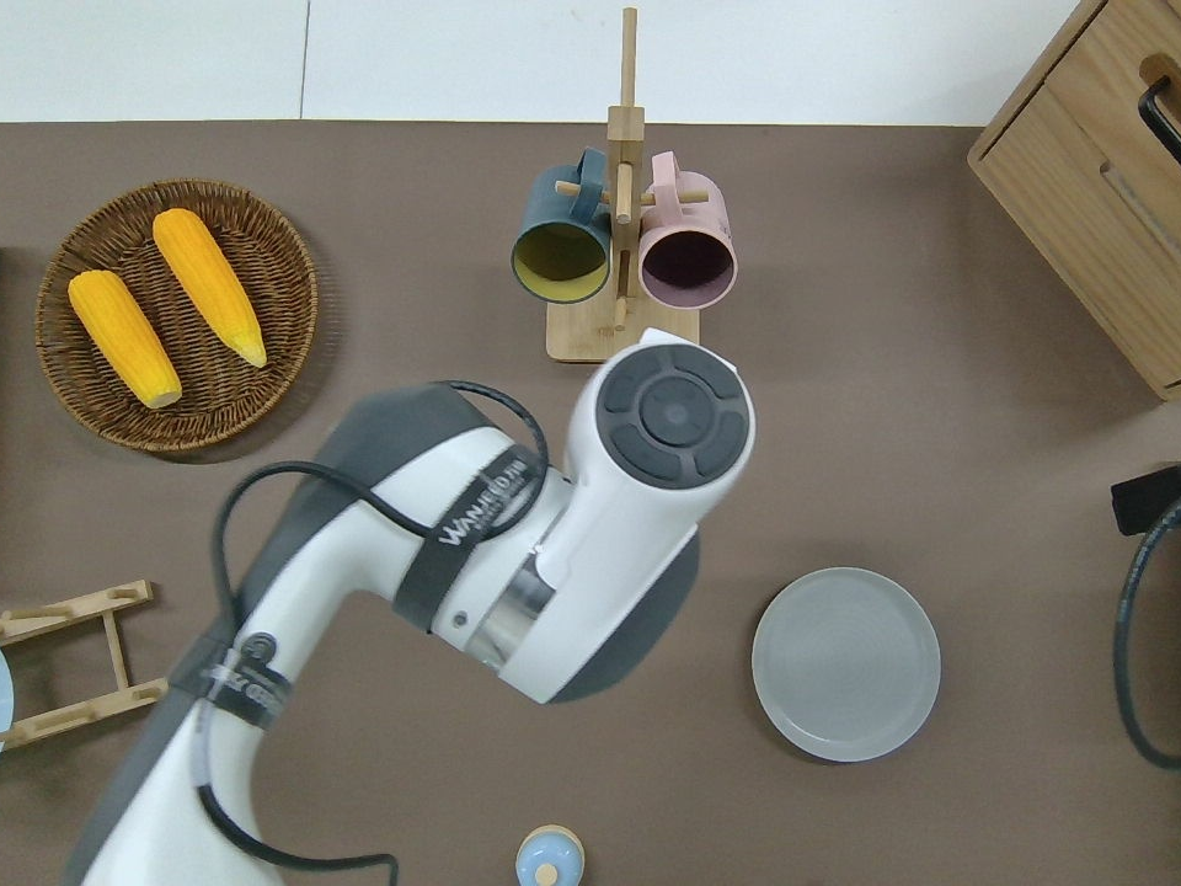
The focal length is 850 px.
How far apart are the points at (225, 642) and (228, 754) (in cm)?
4.3
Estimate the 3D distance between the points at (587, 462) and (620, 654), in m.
0.09
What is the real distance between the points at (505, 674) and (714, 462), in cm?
14.0
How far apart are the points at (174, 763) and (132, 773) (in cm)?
1.5
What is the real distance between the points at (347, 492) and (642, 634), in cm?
14.4
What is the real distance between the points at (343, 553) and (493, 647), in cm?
7.8
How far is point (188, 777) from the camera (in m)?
0.33
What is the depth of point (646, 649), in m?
0.39
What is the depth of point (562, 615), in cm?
37.0
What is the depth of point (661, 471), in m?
0.35
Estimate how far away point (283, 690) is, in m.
0.36
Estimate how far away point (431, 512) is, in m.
0.37
